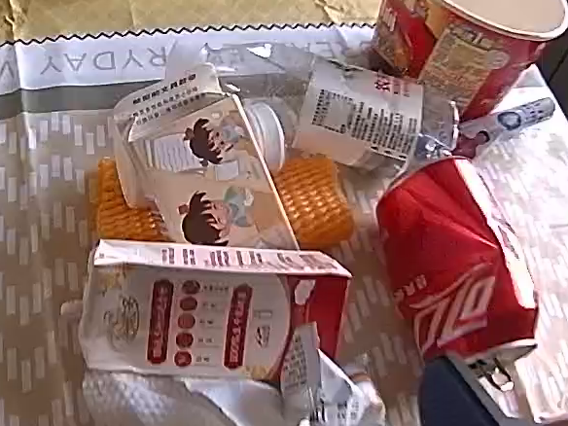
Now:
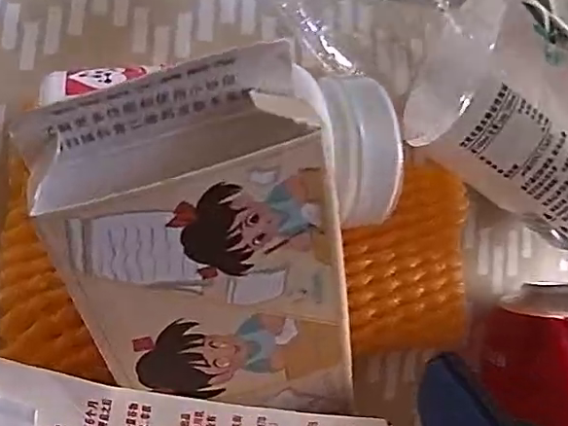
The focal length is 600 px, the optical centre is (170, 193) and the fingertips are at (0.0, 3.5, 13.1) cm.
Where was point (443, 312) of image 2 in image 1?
[339, 221]
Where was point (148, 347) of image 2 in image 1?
[186, 211]
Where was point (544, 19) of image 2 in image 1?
[343, 66]
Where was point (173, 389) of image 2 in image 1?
[203, 242]
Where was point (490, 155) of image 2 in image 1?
[328, 123]
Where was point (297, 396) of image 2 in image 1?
[265, 244]
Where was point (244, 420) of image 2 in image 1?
[242, 253]
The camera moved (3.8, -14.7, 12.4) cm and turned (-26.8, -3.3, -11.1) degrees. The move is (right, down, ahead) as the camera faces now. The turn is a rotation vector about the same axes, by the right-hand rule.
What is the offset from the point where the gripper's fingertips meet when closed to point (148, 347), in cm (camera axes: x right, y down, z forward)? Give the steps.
Same point in image 1: (186, 211)
Lens distortion: small
Corrected for the turn = (186, 211) rotated by (26.8, 3.3, 11.1) degrees = (250, -79)
Parallax in y = -79 - 347 = -426 px
Pixels from centre = -79 - 193 = -272 px
Depth = (focal length · move down - pixels from centre · move ahead) / parallax = (600 · (-14.7) - (-272) · 12.4) / (-426) = (-8820 - (-3372.8)) / (-426) = -5447.2 / (-426) = 12.8 cm
Right of the camera = (x - centre x) · depth / focal length = (148 - 170) · 12.8 / 600 = -0.5 cm
Down from the camera = (y - centre y) · depth / focal length = (347 - 193) · 12.8 / 600 = 3.3 cm
Offset = (right, down, depth) - fingertips = (-0.5, 3.3, 12.8) - (0.0, 3.5, 13.1) = (-0.5, -0.2, -0.3) cm
If I closed now, would that point be between the fingertips? yes
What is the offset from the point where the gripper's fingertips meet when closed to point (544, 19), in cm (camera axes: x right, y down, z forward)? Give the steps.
Same point in image 1: (343, 66)
Lens distortion: too large to triangulate
Estimated depth ≈ 14.5 cm
Right of the camera ≈ 10.9 cm
Down from the camera ≈ -5.1 cm
Offset = (right, down, depth) - fingertips = (10.9, -5.1, 14.5) - (0.0, 3.5, 13.1) = (10.9, -8.6, 1.4) cm
If I closed now, would that point be between the fingertips? no
